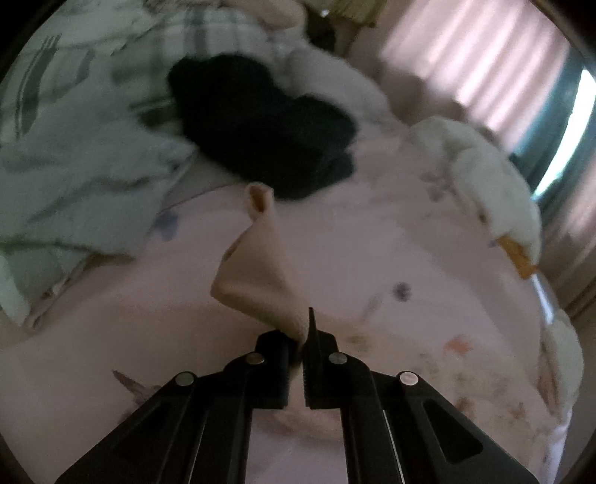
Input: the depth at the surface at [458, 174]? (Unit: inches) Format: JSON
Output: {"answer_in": 15.3}
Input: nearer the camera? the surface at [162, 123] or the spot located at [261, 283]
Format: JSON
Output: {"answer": "spot located at [261, 283]"}
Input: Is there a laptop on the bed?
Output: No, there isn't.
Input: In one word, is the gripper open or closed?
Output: Closed
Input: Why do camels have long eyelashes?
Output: Their long eyelashes help keep blowing sand out of their eyes.
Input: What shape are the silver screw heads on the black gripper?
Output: Round
